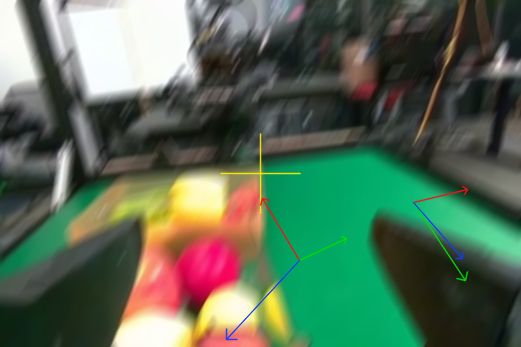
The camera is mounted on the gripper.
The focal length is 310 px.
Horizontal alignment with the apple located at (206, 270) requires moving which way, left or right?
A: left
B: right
A

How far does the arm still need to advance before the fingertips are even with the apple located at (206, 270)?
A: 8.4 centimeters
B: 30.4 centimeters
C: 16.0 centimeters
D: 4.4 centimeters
C

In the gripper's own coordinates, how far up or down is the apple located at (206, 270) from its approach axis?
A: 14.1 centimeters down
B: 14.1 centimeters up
A

